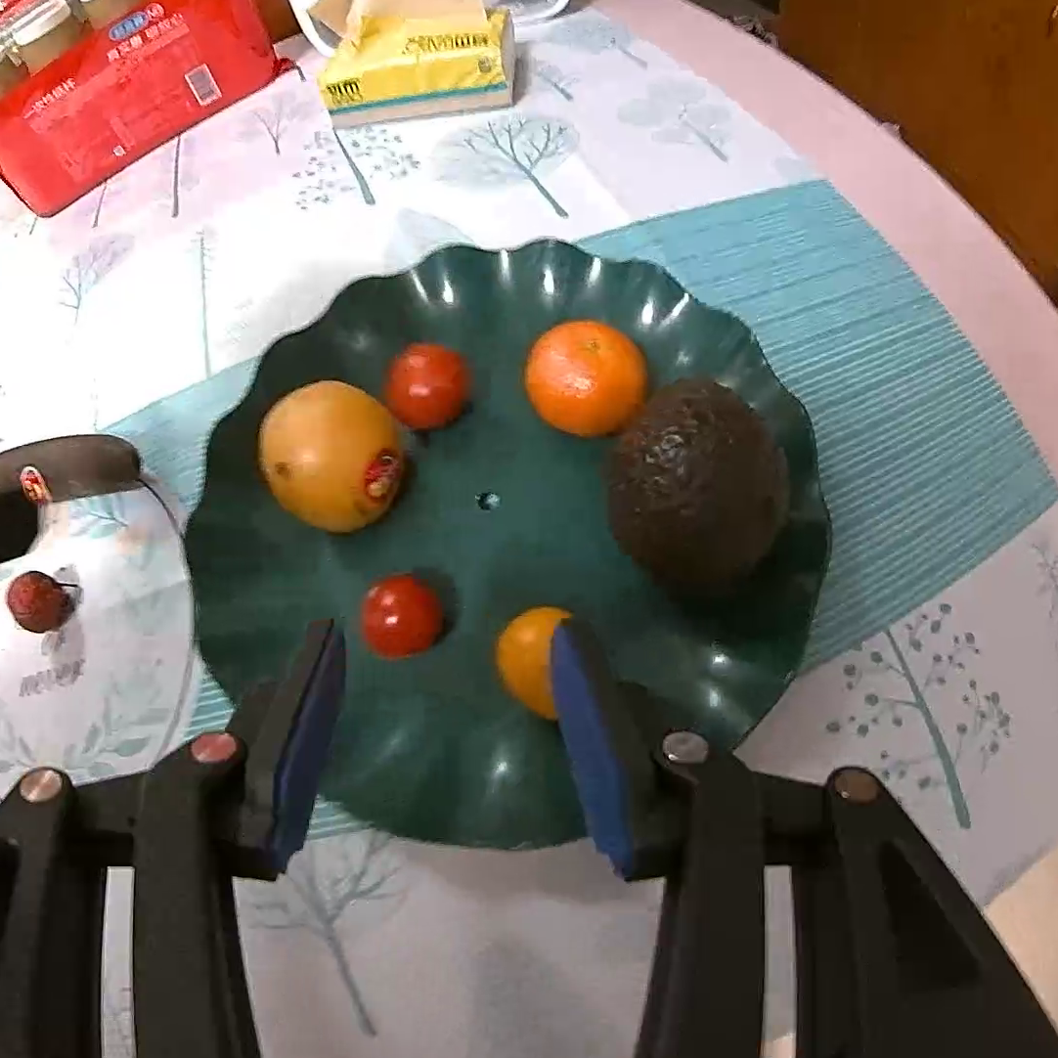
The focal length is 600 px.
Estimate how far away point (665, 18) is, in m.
0.404
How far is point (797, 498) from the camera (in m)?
0.182
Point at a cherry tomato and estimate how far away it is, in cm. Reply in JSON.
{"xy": [403, 614], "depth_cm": 18.9}
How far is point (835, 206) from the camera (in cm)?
26.6
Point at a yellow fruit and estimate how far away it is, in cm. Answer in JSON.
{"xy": [332, 460], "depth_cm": 19.9}
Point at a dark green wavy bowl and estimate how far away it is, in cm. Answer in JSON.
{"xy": [435, 755], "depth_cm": 18.0}
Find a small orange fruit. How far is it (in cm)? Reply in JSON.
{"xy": [582, 367], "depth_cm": 20.5}
